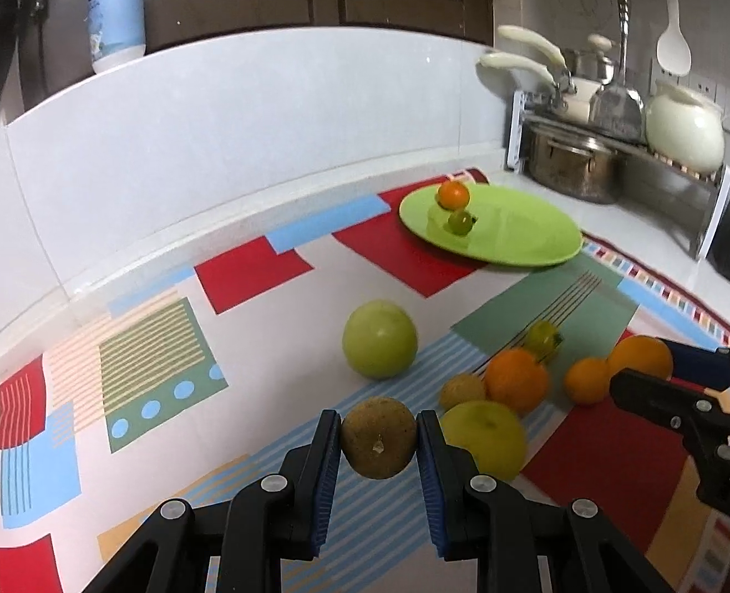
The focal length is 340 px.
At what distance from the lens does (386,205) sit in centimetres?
41.9

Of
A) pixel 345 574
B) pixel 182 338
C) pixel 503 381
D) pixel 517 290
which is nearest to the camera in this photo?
pixel 345 574

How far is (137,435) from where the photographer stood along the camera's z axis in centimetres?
18.5

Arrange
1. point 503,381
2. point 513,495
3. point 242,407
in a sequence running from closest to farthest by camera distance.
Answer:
point 513,495 → point 503,381 → point 242,407

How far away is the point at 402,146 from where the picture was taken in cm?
45.4

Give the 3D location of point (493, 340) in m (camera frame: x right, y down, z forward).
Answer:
(0.096, 0.031, 0.241)

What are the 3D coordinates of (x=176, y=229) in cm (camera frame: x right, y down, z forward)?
(-20.0, -7.5, 31.9)

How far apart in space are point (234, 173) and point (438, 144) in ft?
1.039

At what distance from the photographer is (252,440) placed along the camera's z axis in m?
0.185

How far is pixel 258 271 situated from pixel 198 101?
0.191 m

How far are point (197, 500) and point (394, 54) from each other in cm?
50.2

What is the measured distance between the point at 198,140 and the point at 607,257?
1.552 feet

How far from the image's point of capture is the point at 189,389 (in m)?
0.218

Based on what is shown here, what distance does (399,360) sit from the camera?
0.204 meters

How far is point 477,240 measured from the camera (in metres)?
0.354

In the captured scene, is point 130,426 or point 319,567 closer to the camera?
point 319,567

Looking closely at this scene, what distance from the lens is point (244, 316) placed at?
0.279 metres

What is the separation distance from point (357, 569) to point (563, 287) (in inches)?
11.48

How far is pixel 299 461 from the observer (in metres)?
0.088

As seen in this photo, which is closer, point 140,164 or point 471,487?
point 471,487

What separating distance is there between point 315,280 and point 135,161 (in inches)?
8.76

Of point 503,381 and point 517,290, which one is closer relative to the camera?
point 503,381

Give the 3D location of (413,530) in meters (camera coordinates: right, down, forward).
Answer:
(0.023, 0.115, 0.138)
